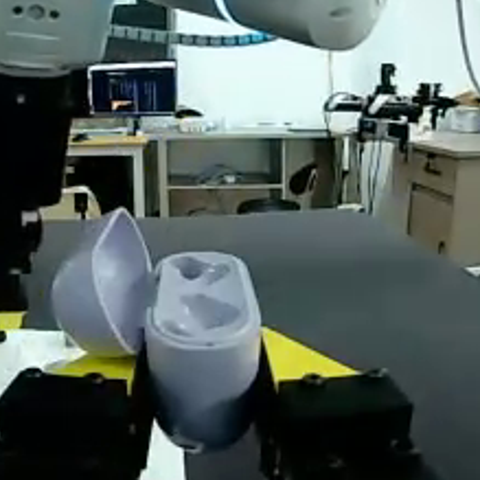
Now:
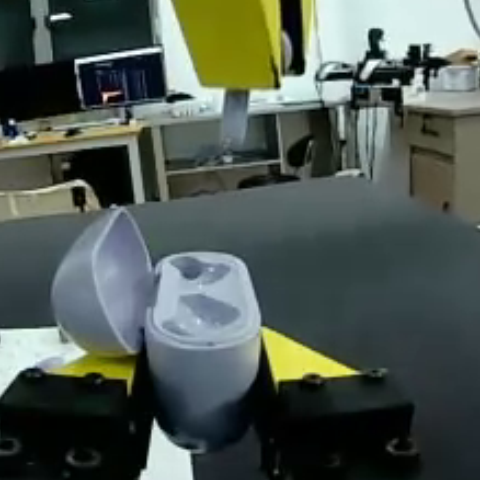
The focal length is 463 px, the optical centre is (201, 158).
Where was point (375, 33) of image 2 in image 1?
[388, 68]
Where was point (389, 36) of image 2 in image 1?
[399, 72]
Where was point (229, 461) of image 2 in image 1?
[226, 461]
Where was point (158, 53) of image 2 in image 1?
[172, 67]
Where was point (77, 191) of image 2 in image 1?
[80, 197]
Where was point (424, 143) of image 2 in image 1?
[425, 181]
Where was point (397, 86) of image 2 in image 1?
[405, 123]
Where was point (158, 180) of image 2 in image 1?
[160, 194]
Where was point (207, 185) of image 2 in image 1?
[207, 203]
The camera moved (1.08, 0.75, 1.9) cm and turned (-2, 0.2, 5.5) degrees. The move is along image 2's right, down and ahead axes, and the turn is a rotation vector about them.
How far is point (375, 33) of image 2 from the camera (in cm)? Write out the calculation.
In image 1: (388, 68)
Lens distortion: too large to triangulate
Depth by eye ≈ 211.7 cm
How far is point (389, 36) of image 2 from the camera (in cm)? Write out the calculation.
In image 1: (399, 72)
Lens distortion: too large to triangulate
Depth by eye ≈ 266.2 cm
